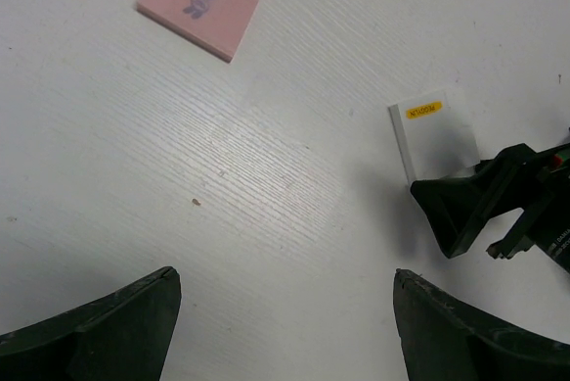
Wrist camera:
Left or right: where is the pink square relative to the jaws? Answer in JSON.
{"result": "left"}
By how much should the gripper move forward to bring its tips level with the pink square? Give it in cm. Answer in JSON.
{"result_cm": 21.9}
